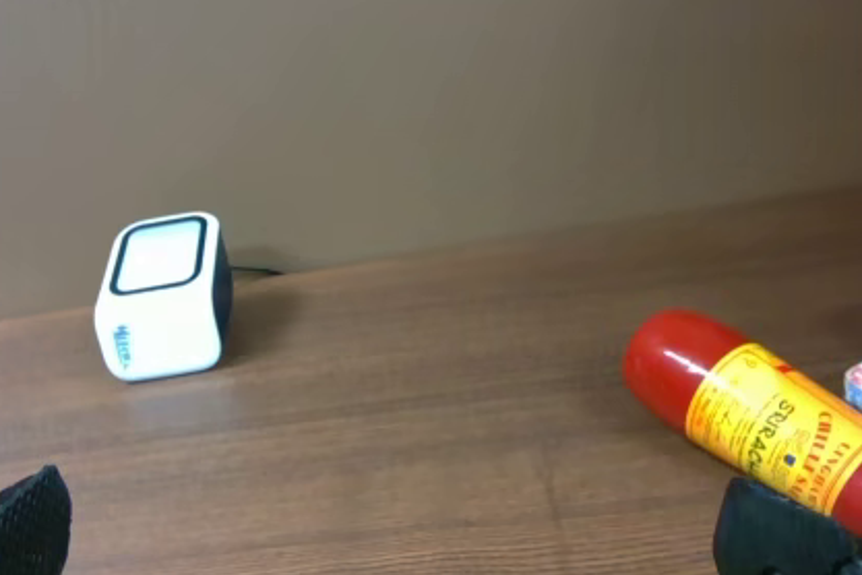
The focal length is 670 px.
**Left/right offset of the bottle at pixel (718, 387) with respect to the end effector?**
Probably 6.2 inches to the right.

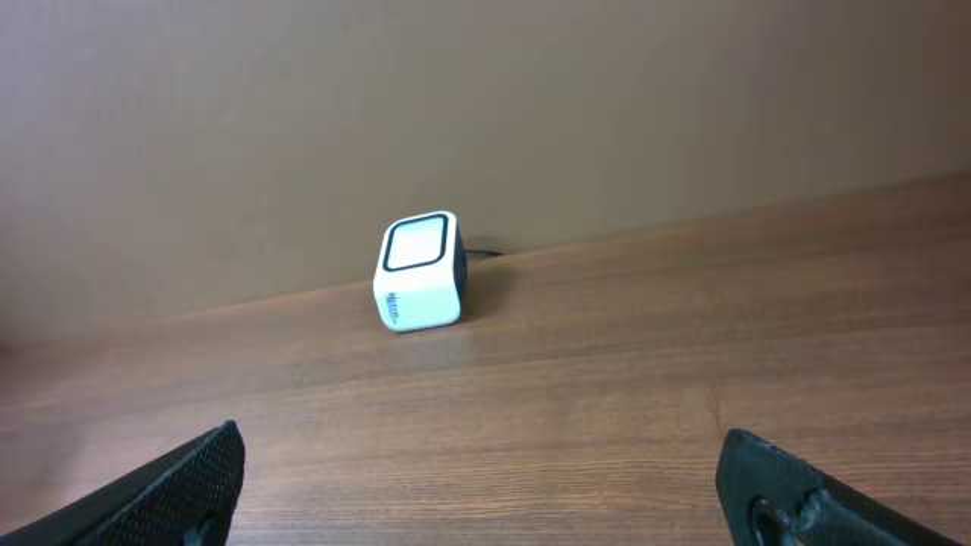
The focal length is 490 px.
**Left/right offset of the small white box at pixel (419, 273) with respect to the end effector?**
Probably 2.6 inches to the left.

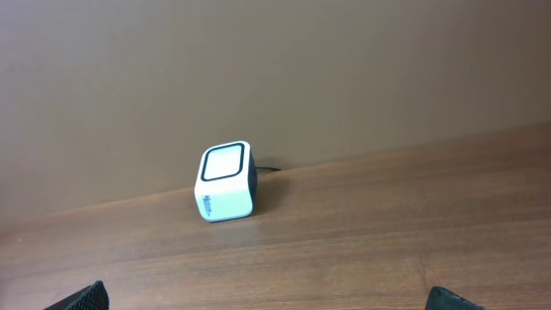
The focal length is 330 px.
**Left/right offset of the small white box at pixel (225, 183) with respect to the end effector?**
Probably 2.6 inches to the left.

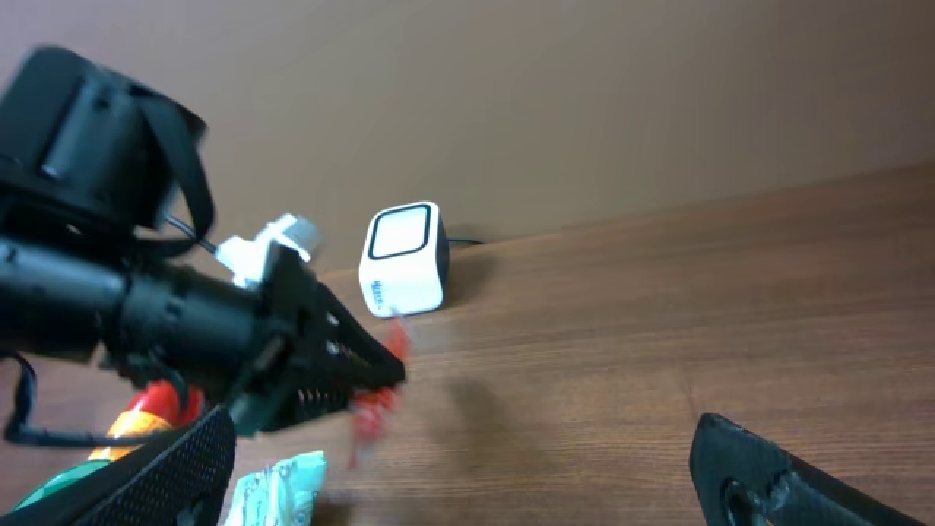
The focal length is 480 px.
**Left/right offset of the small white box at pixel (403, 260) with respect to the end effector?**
Probably 2.6 inches to the left.

